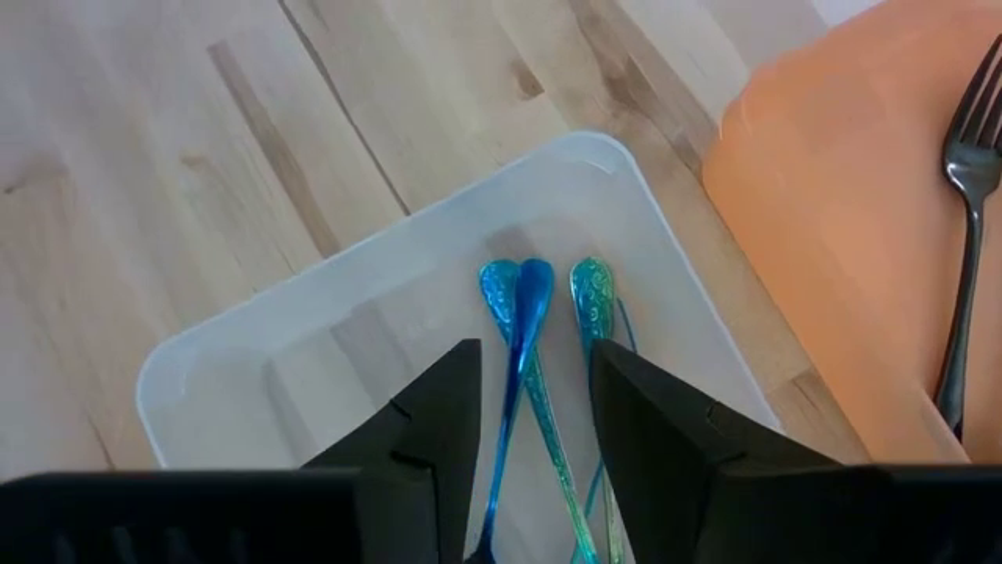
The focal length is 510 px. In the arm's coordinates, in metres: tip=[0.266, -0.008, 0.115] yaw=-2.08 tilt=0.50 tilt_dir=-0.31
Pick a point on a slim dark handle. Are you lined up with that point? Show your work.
Slim dark handle: pixel (955, 361)
Spot straight below the gripper: (552, 355)
Error right in the image ≈ 0.173 m
Error up in the image ≈ -0.003 m
Image right, in the arm's axes = (cos(yaw), sin(yaw)) = (cos(-2.08), sin(-2.08)) = (-0.487, -0.873)
Image up, in the arm's axes = (-sin(yaw), cos(yaw)) = (0.873, -0.487)
Move = error right × image right + error up × image up = 0.173 × (-0.487, -0.873) + (-0.003) × (0.873, -0.487) = (-0.087, -0.150) m
Goal = tip + move = (0.266, -0.008) + (-0.087, -0.150) = (0.179, -0.158) m
Distance to move = √((-0.087)² + (-0.150)²) = 0.173 m
Lined up (within 0.02 m)? 0.173 ≥ 0.02, so no
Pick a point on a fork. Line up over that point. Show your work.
Fork: pixel (973, 146)
Spot straight below the gripper: (552, 355)
Error right in the image ≈ 0.189 m
Error up in the image ≈ 0.092 m
Image right, in the arm's axes = (cos(yaw), sin(yaw)) = (cos(-2.08), sin(-2.08)) = (-0.487, -0.873)
Image up, in the arm's axes = (-sin(yaw), cos(yaw)) = (0.873, -0.487)
Move = error right × image right + error up × image up = 0.189 × (-0.487, -0.873) + 0.092 × (0.873, -0.487) = (-0.012, -0.210) m
Goal = tip + move = (0.266, -0.008) + (-0.012, -0.210) = (0.254, -0.218) m
Distance to move = √((-0.012)² + (-0.210)²) = 0.210 m
Lined up before the move (within 0.02 m)? 0.210 ≥ 0.02, so no
